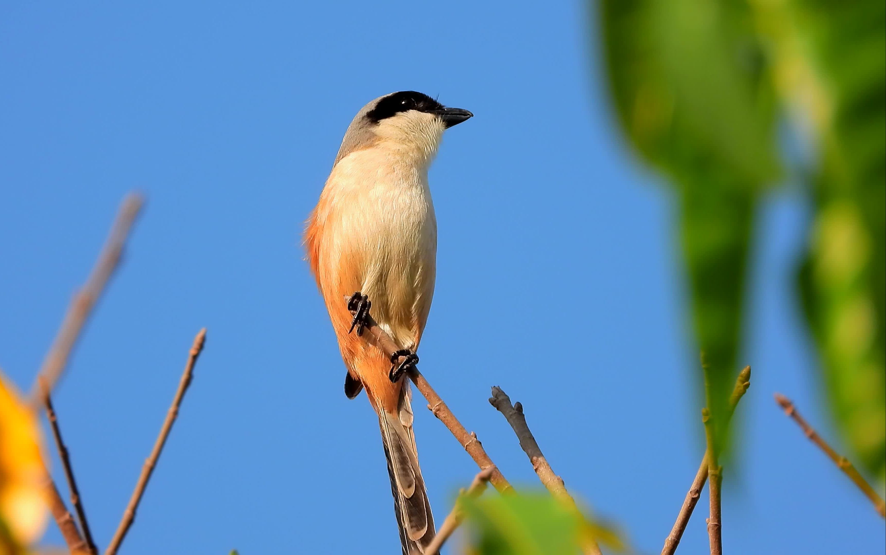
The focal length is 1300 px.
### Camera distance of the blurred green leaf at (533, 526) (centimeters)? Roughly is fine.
45 cm

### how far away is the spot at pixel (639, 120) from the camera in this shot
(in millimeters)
409 mm

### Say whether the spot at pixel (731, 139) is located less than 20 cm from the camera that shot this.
No

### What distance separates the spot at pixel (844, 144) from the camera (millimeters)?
404 mm

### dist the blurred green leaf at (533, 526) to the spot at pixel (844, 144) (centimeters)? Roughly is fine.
17 cm

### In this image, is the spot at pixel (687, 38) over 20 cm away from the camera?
Yes

